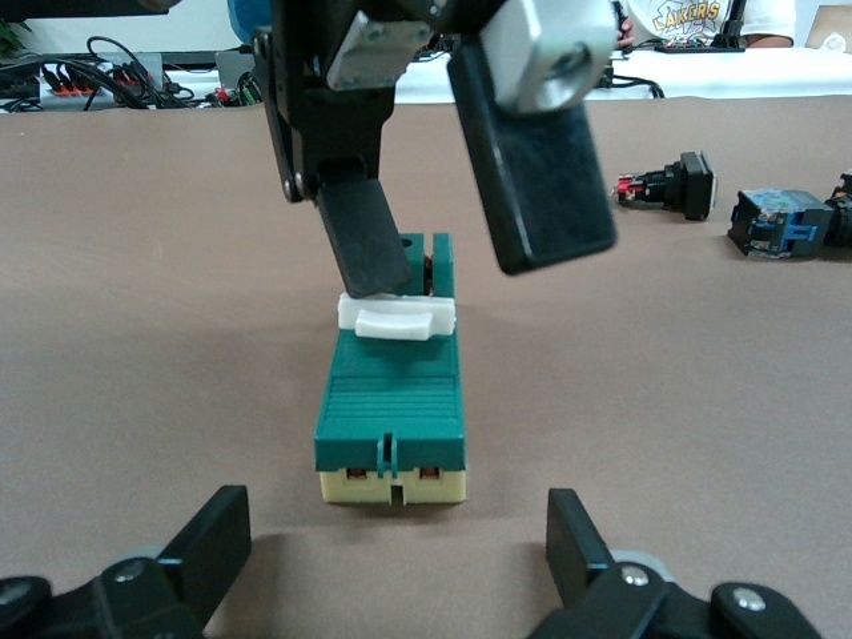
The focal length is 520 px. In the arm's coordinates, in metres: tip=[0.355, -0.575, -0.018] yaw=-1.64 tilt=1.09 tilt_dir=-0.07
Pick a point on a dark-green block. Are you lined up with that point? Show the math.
Dark-green block: at (393, 401)
Where the gripper would land if lowered vertically: (397, 520)
Offset right in the image ~ 0.000 m
Offset up in the image ~ 0.014 m
Image right, in the arm's axes = (cos(yaw), sin(yaw)) = (cos(-1.64), sin(-1.64)) = (-0.069, -0.998)
Image up, in the arm's axes = (-sin(yaw), cos(yaw)) = (0.998, -0.069)
Move = offset right * image right + offset up * image up = 0.000 * (-0.069, -0.998) + 0.014 * (0.998, -0.069) = (0.014, -0.001) m
New position = tip + move = (0.355, -0.575) + (0.014, -0.001) = (0.369, -0.576) m
Distance to move = sqrt(0.014**2 + (-0.001)**2) = 0.014 m
Lined up (within 0.02 m)? 0.014 < 0.02, so yes
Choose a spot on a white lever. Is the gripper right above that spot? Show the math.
White lever: at (396, 316)
Where the gripper would land if lowered vertically: (397, 520)
Offset right in the image ~ 0.000 m
Offset up in the image ~ 0.038 m
Image right, in the arm's axes = (cos(yaw), sin(yaw)) = (cos(-1.64), sin(-1.64)) = (-0.069, -0.998)
Image up, in the arm's axes = (-sin(yaw), cos(yaw)) = (0.998, -0.069)
Move = offset right * image right + offset up * image up = 0.000 * (-0.069, -0.998) + 0.038 * (0.998, -0.069) = (0.038, -0.003) m
New position = tip + move = (0.355, -0.575) + (0.038, -0.003) = (0.393, -0.578) m
Distance to move = sqrt(0.038**2 + (-0.003)**2) = 0.038 m
Lined up (within 0.02 m)? 0.038 >= 0.02, so no
